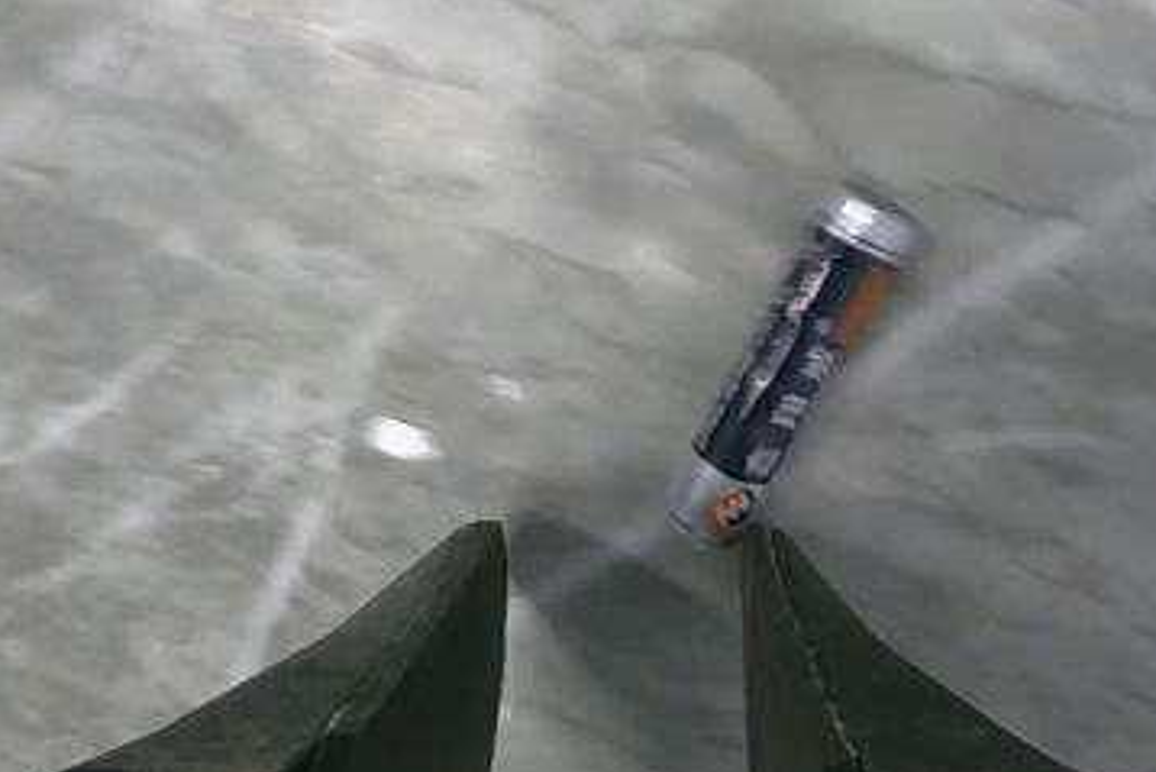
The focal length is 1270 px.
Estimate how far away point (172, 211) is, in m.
0.148
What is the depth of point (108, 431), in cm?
15.9
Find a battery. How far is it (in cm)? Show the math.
Pixel: (867, 240)
Edges: (683, 530), (887, 200)
Apparent size = √((887 - 683)² + (530 - 200)²) = 388 px
Actual size ≈ 4.4 cm
Distance from the camera = focal length × actual size / apparent size = 1270 × 4.4 / 388 = 14.4 cm
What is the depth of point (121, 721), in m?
0.174
